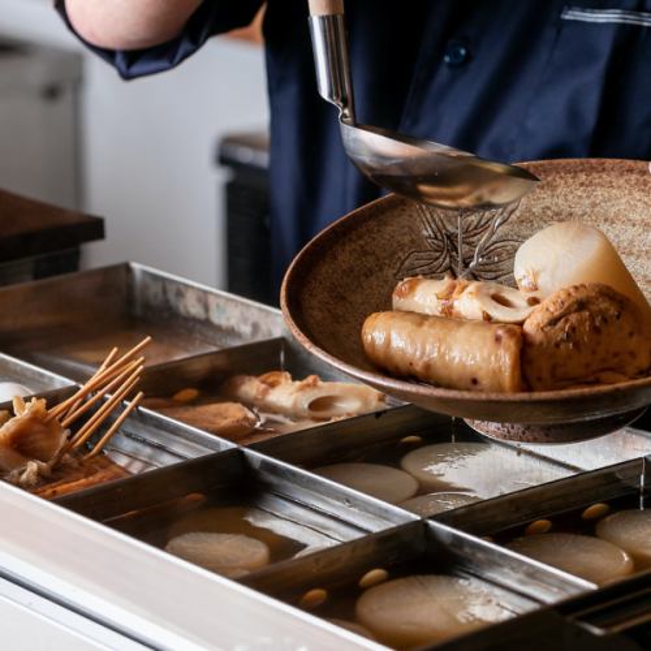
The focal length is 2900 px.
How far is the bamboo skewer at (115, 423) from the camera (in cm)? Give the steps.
Edges: (142, 392), (89, 458)
Real size ≈ 3.8 cm
Size in the image = √((142 - 89)² + (458 - 392)²) = 85 px
Depth = focal length × real size / size in the image = 2900 × 3.8 / 85 = 129.6 cm
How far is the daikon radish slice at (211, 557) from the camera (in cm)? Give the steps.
Edges: (165, 550), (270, 556)
Real size ≈ 4.3 cm
Size in the image = √((270 - 165)² + (556 - 550)²) = 105 px
Depth = focal length × real size / size in the image = 2900 × 4.3 / 105 = 118.8 cm
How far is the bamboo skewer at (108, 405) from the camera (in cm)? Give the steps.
Edges: (141, 372), (69, 445)
Real size ≈ 4.6 cm
Size in the image = √((141 - 69)² + (445 - 372)²) = 103 px
Depth = focal length × real size / size in the image = 2900 × 4.6 / 103 = 129.5 cm
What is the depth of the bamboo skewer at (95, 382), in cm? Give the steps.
Edges: (56, 416), (150, 336)
Real size ≈ 5.6 cm
Size in the image = √((150 - 56)² + (416 - 336)²) = 123 px
Depth = focal length × real size / size in the image = 2900 × 5.6 / 123 = 132.0 cm
